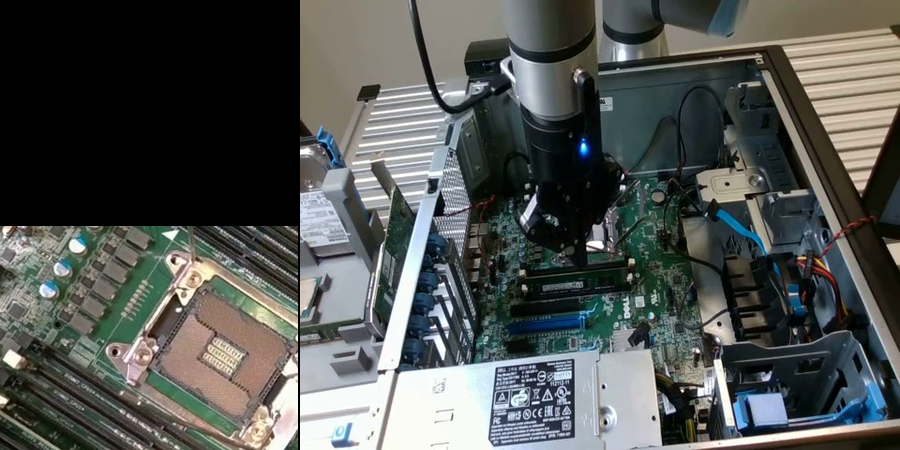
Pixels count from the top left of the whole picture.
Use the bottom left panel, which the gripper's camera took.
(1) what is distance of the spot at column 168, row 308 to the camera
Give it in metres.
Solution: 0.212 metres
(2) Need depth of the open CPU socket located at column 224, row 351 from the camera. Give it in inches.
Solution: 8.5 inches
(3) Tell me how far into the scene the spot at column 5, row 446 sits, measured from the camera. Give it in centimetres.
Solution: 19.2 centimetres
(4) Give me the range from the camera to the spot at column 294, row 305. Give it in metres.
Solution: 0.221 metres
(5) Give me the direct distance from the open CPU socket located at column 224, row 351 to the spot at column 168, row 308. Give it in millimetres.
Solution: 37 millimetres
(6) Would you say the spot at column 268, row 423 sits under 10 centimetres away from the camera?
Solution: no
